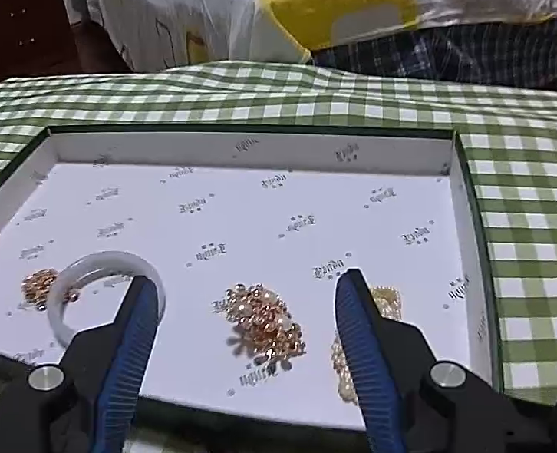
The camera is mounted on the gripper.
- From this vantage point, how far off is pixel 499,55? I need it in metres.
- 0.696 metres
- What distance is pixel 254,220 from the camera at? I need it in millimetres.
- 306 millimetres
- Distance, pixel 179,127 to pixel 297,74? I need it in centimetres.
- 19.7 centimetres
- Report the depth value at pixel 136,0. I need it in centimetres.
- 93.8 centimetres
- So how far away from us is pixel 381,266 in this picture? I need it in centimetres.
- 26.7 centimetres
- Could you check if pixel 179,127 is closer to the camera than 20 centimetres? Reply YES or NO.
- NO
